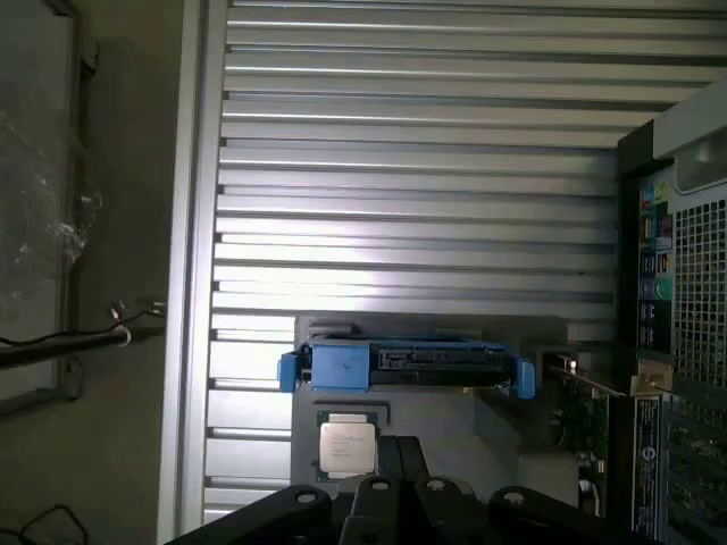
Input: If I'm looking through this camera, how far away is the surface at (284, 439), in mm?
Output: Maybe 358 mm.
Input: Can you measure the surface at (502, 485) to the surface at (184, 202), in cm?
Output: It comes to 34.0 cm.
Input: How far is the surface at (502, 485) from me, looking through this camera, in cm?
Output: 34.3 cm from the camera.
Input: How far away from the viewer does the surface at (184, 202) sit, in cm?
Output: That's 36.9 cm.
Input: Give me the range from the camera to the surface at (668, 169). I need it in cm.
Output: The depth is 30.9 cm.
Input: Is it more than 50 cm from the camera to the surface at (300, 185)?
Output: Nope
